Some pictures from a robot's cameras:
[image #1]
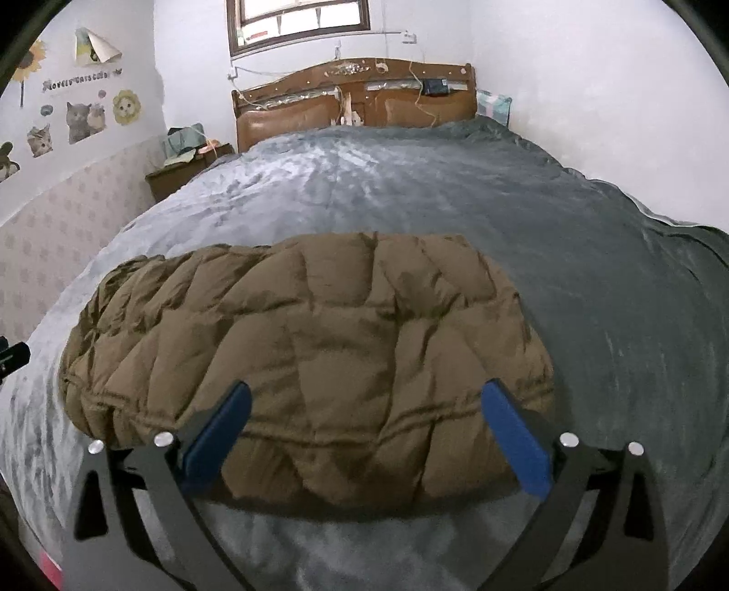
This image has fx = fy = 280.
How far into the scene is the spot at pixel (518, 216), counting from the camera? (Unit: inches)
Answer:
That's 21.8 inches.
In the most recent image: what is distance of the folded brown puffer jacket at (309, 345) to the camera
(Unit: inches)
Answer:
I'd estimate 5.8 inches.
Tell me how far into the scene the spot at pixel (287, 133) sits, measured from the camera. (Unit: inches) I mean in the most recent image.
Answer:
The depth is 70.1 inches.
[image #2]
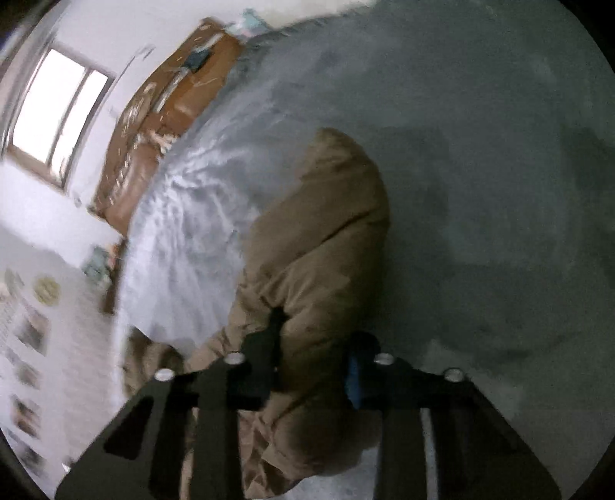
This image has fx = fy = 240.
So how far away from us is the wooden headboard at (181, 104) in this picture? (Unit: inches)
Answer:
Close to 48.7 inches.
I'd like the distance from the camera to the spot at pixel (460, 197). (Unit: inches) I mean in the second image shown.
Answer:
The spot at pixel (460, 197) sits about 4.0 inches away.
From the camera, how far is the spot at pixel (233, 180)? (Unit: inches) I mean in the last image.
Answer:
Close to 13.2 inches.
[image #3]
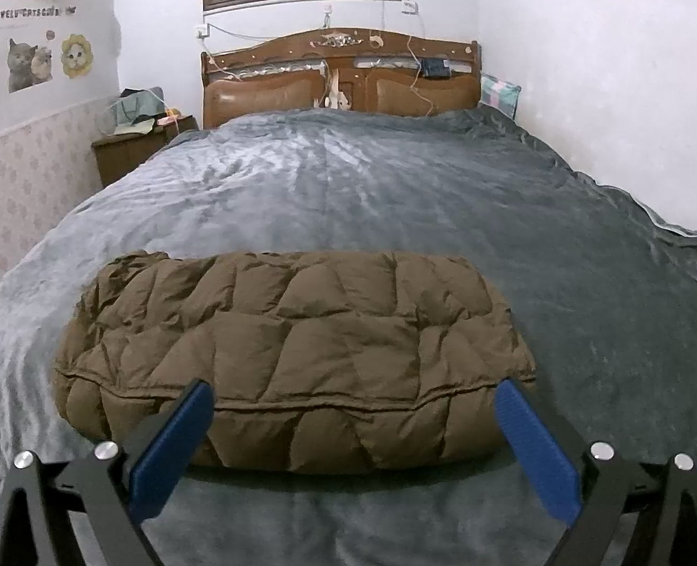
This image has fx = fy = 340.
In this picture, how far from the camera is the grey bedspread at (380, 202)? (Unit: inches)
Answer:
Maybe 30.3 inches.
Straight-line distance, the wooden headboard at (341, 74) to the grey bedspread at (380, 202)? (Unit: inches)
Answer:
I'd say 63.9 inches.
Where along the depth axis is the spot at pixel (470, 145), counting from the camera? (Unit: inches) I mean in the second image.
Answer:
The depth is 4.1 inches.
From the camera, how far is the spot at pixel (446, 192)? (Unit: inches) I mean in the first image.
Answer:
25.6 inches.
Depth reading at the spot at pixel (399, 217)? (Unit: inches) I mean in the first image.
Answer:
Approximately 20.8 inches.
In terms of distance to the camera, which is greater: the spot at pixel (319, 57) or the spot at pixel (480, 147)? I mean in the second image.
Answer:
The spot at pixel (319, 57) is further.
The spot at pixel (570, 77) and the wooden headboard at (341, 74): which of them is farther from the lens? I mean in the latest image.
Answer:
The wooden headboard at (341, 74) is farther.
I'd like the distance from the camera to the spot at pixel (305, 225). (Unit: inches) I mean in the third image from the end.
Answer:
Close to 20.5 inches.
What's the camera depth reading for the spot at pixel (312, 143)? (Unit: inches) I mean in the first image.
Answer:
57.3 inches, roughly.
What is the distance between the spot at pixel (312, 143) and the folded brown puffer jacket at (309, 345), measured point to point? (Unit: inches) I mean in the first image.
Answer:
That's roughly 64.5 inches.
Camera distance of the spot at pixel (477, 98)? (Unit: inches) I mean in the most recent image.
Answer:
The depth is 73.6 inches.
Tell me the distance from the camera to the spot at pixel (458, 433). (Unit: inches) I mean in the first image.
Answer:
The camera is 4.6 inches from the spot at pixel (458, 433).
